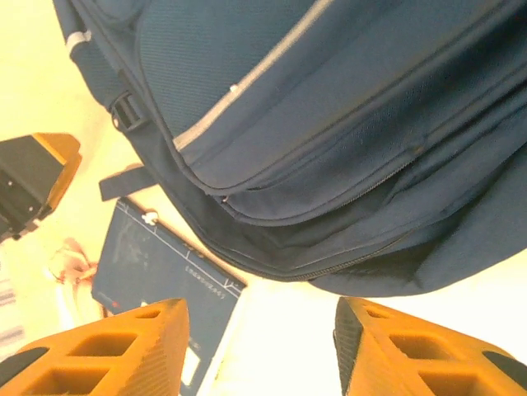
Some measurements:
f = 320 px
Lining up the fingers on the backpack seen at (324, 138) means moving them 3 cm right and 3 cm up.
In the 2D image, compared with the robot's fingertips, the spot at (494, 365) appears lower.
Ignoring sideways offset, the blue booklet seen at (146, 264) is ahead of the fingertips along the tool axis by 21 cm.
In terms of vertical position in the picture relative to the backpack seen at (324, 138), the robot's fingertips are further down.
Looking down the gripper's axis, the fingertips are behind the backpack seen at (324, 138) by 9 cm.
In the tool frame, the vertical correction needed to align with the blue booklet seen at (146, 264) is 14 cm down.
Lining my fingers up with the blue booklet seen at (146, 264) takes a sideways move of 13 cm left.
